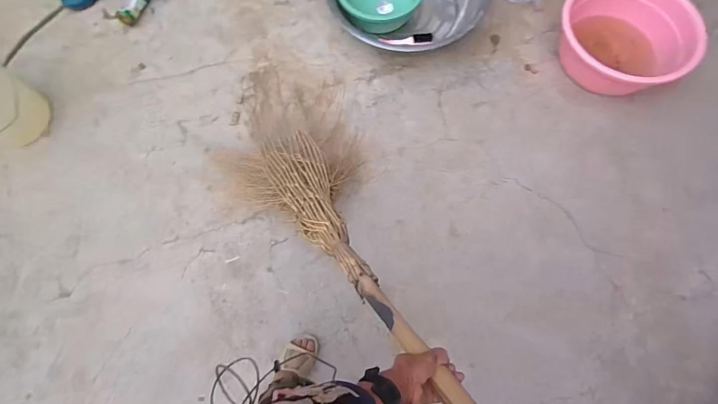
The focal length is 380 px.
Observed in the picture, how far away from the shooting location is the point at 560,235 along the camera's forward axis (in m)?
1.30

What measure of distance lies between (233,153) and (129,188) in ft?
1.31

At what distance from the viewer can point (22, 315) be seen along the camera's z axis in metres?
1.20

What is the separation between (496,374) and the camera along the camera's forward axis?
1.20m

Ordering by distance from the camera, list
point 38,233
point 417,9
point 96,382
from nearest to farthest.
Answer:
point 96,382 → point 38,233 → point 417,9

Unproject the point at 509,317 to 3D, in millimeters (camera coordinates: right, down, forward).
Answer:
(497, 382, 1251)

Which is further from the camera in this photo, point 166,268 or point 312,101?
point 312,101

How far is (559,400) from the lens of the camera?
1194 millimetres

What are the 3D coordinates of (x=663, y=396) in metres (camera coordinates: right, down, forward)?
(0.940, 0.601, 1.170)

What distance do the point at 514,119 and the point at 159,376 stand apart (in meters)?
1.53

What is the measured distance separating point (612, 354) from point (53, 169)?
2.04 meters

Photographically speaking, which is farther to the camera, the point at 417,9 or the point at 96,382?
the point at 417,9

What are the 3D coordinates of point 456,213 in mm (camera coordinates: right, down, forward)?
(337, 39, 1315)

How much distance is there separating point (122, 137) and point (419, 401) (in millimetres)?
1446

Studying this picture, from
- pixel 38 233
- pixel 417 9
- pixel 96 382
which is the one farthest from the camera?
pixel 417 9

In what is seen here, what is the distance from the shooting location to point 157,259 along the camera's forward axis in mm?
1289

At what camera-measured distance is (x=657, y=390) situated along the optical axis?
117.5 centimetres

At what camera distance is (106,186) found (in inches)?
54.43

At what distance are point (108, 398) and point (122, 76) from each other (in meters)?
1.14

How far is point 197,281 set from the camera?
49.97 inches

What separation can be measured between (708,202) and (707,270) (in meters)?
0.24

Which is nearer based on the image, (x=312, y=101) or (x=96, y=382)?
(x=96, y=382)

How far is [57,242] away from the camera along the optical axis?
1297mm
